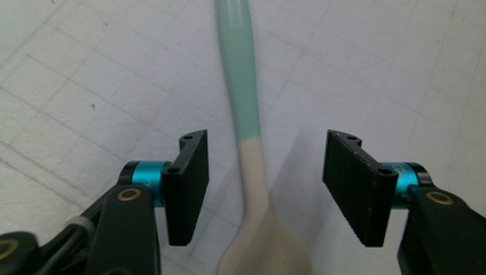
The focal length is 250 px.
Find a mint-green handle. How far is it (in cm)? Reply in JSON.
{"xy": [232, 45], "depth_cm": 13.5}
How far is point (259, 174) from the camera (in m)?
0.117
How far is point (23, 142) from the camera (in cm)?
11.2
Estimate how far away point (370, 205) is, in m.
0.067
